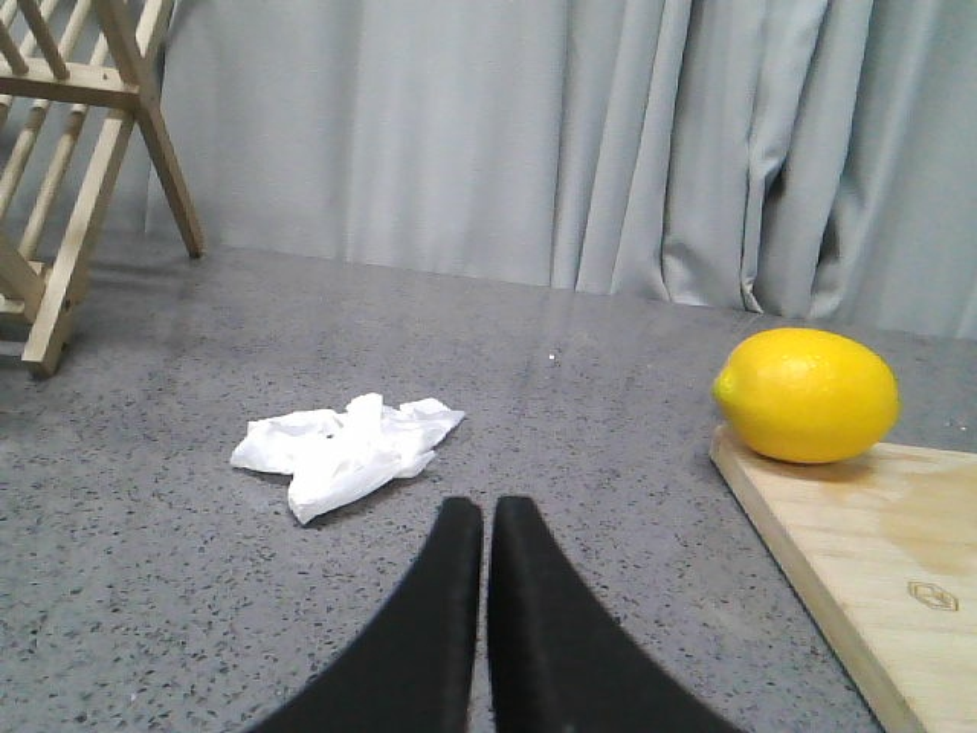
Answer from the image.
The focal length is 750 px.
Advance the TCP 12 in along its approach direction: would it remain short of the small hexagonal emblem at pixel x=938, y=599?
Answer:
No.
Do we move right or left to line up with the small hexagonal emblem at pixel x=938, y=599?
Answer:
Right.
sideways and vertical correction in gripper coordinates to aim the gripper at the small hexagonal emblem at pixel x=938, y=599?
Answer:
Right 6.4 in, then down 4.4 in.
